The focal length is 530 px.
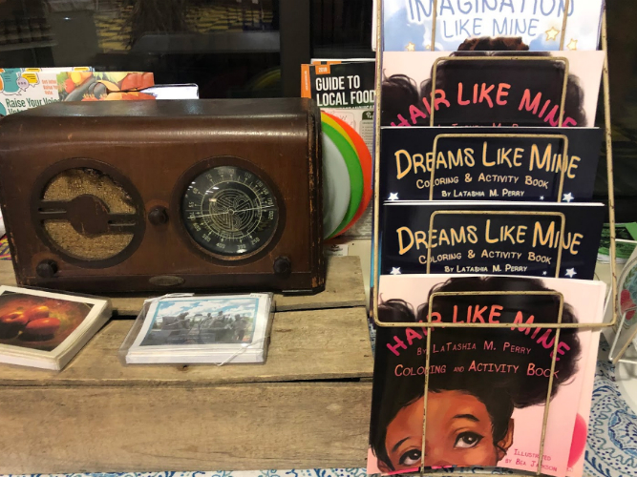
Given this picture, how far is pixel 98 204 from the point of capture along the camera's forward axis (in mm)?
785

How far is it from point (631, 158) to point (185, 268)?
3.48 ft

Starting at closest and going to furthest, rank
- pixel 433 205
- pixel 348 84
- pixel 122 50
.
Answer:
pixel 433 205 < pixel 348 84 < pixel 122 50

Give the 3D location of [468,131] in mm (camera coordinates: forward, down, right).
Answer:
(663, -135, 188)

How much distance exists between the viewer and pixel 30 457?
74 centimetres

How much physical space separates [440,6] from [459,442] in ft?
1.95

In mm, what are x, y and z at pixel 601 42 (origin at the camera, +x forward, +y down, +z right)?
(779, -289, 417)

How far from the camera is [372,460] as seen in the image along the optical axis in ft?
2.38

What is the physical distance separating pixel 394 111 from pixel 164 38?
27.4 inches

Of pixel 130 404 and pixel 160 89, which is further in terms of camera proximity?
pixel 160 89

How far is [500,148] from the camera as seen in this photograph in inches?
26.2

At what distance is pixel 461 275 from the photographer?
66cm

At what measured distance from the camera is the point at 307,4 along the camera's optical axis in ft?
3.39

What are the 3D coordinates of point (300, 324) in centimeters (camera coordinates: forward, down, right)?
(80, 13, -3)

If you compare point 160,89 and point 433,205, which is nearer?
point 433,205

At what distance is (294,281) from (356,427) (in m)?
0.24

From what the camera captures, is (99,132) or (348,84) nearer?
(99,132)

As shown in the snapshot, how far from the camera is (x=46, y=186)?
779 mm

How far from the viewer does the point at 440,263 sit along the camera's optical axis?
682 mm

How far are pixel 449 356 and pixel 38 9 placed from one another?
1.12 metres

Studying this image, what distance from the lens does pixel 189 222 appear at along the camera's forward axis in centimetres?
80

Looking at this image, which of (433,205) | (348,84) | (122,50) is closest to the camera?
(433,205)

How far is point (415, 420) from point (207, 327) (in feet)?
1.03
